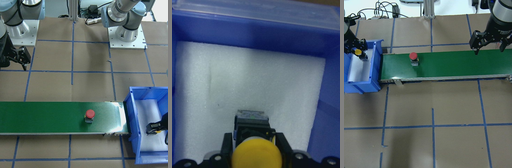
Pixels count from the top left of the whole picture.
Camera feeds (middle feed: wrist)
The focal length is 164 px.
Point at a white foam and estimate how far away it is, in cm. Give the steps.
Position in the image: (243, 83)
Opposite edges: (175, 101), (316, 108)
Apparent span = √((316 - 175)² + (108 - 101)²) = 141 px
Physical span ≈ 18.8 cm
Distance = focal length × physical span / apparent span = 164 × 18.8 / 141 = 21.9 cm
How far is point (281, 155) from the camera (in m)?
0.12
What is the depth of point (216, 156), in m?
0.11
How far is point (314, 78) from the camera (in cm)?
21.7
